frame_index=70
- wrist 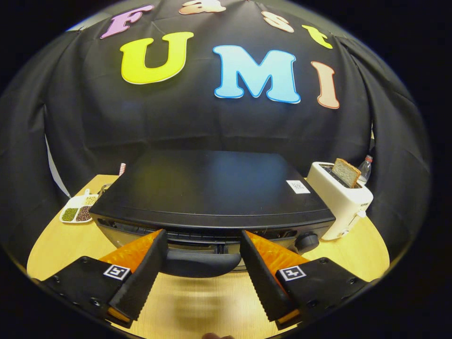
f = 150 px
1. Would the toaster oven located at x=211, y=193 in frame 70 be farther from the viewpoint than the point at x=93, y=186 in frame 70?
No.
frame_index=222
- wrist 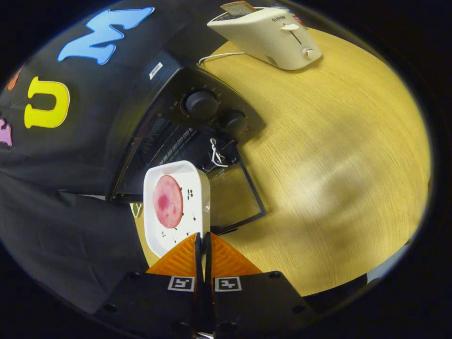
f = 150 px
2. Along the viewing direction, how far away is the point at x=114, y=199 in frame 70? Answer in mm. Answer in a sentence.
Looking through the camera, the point at x=114, y=199 in frame 70 is about 153 mm away.
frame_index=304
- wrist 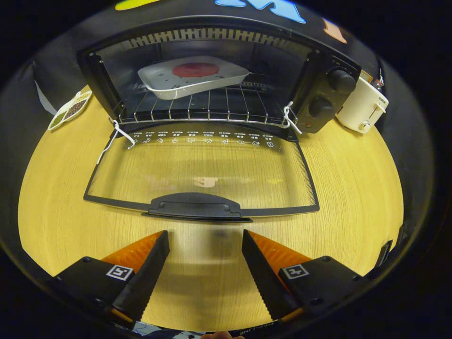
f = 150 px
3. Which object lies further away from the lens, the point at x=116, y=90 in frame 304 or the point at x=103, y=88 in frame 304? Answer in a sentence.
Of the point at x=116, y=90 in frame 304 and the point at x=103, y=88 in frame 304, the one with the larger depth is the point at x=116, y=90 in frame 304.
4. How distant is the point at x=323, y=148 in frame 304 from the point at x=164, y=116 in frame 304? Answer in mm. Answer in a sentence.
The actual distance between the point at x=164, y=116 in frame 304 and the point at x=323, y=148 in frame 304 is close to 273 mm.
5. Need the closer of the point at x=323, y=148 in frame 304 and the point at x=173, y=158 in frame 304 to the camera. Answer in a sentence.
In the depth comparison of the point at x=323, y=148 in frame 304 and the point at x=173, y=158 in frame 304, the closer one is the point at x=173, y=158 in frame 304.
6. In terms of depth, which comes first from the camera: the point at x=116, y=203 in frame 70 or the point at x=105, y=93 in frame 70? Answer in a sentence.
From the camera's viewpoint, the closer of the point at x=116, y=203 in frame 70 and the point at x=105, y=93 in frame 70 is the point at x=116, y=203 in frame 70.
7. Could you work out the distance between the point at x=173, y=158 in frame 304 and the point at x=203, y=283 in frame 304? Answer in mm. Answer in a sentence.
The segment joining the point at x=173, y=158 in frame 304 and the point at x=203, y=283 in frame 304 has a length of 180 mm.
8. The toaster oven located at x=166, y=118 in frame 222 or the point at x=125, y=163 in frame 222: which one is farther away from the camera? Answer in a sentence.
Looking at the toaster oven located at x=166, y=118 in frame 222 and the point at x=125, y=163 in frame 222, the one further back is the point at x=125, y=163 in frame 222.
